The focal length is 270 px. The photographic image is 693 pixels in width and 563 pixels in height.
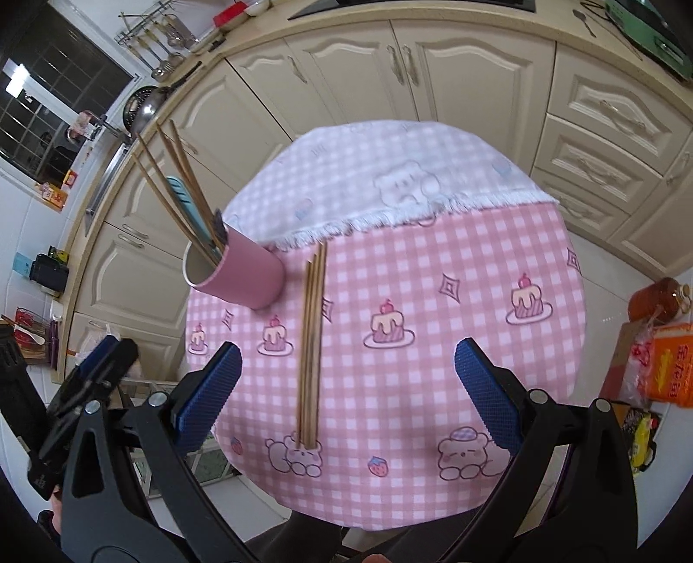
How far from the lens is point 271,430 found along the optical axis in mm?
283

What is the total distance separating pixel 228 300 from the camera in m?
0.299

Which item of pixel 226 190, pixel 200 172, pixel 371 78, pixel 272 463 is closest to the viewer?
pixel 272 463

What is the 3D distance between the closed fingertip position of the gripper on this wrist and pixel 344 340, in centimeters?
16.8

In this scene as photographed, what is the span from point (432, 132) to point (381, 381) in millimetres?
331

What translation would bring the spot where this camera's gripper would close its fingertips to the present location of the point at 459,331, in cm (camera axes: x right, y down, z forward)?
(11.1, 2.9, 12.0)

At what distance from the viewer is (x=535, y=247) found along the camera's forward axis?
242 millimetres

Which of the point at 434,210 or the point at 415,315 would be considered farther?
the point at 434,210

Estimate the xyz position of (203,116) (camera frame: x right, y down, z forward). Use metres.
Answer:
(-0.633, -0.657, 0.905)

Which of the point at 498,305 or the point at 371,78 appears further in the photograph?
the point at 371,78

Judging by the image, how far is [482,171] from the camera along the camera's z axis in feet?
0.948

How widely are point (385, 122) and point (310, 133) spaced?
0.447 ft

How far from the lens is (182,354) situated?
1.301m

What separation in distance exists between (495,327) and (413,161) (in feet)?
0.753

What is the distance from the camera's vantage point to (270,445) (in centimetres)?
27.5

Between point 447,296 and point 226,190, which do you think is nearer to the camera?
point 447,296

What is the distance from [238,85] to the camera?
3.154ft

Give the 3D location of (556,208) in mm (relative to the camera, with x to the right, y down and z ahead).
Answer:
(249, -71, 244)

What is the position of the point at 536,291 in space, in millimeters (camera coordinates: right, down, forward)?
(196, 26, 229)

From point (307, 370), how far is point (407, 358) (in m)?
0.114

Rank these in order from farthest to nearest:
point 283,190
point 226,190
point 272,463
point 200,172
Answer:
point 226,190
point 200,172
point 283,190
point 272,463

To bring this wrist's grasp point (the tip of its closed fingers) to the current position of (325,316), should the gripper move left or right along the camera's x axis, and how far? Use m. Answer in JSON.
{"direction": "left", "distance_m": 0.029}

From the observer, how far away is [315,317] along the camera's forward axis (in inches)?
12.16

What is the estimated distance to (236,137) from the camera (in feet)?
3.613

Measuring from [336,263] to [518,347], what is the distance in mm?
229

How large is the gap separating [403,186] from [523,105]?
52.3 centimetres

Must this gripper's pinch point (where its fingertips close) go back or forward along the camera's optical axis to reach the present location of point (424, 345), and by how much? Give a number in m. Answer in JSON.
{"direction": "forward", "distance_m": 0.129}
